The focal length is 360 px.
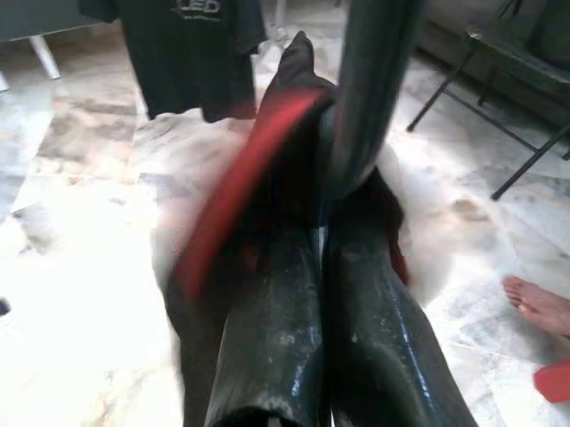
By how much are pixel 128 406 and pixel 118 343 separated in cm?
13.6

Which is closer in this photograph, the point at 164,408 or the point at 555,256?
the point at 164,408

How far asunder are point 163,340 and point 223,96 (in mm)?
671

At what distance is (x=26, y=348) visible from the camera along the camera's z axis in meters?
0.778

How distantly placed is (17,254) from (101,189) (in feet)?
0.896

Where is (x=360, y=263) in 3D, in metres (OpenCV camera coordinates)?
(0.015, 0.010, 0.070)

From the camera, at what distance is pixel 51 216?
3.276 ft

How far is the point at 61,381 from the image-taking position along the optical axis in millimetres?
743

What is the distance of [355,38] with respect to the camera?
2.49 inches

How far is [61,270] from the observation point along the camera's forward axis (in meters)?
0.897

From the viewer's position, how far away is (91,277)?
890mm

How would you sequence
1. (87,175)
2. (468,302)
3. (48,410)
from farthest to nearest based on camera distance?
(87,175)
(468,302)
(48,410)

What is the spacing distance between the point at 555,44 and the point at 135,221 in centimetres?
118.6

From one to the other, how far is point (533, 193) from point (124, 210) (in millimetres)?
1296

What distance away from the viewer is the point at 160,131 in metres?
1.257

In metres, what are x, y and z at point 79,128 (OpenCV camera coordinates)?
(-0.720, -0.303, 1.249)

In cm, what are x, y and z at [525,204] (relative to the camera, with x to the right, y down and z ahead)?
(77.6, -3.4, 113.9)

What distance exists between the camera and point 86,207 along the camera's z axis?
3.360 feet

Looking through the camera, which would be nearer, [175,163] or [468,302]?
[468,302]

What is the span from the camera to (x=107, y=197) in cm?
105.5

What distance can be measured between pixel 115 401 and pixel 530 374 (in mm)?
917

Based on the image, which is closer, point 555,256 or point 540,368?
point 540,368

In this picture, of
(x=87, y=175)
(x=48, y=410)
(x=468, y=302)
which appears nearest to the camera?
(x=48, y=410)
